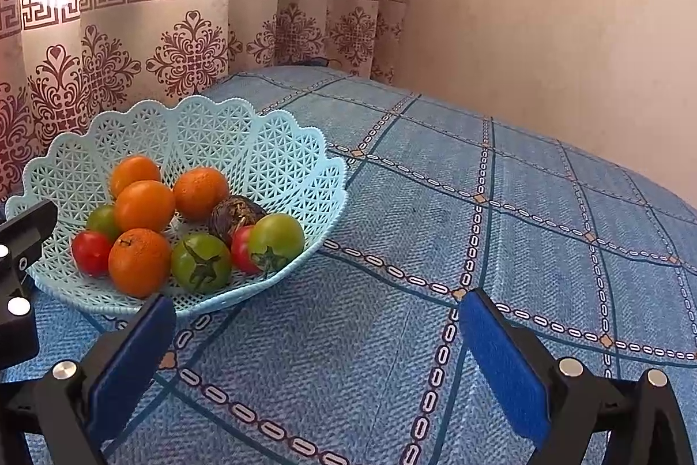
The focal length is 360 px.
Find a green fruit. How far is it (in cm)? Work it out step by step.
Location: (200, 263)
Opposite edges: (201, 232), (201, 293)
Size in pixels = 293 - 232 = 61 px
Real size: about 3.2 cm
Distance from the camera = focal length * real size / size in pixels = 360 * 3.2 / 61 = 18.9 cm
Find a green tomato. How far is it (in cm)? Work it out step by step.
Location: (277, 237)
Opposite edges: (251, 258), (299, 222)
Size in pixels = sqrt((299 - 251)^2 + (258 - 222)^2) = 60 px
Real size: about 2.8 cm
Distance from the camera = focal length * real size / size in pixels = 360 * 2.8 / 60 = 16.8 cm
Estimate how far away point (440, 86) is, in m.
1.094
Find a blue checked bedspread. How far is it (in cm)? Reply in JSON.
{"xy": [319, 419], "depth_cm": 14.1}
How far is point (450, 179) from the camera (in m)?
0.329
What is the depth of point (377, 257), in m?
0.232
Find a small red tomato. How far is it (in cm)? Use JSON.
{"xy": [91, 248], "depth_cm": 17.0}
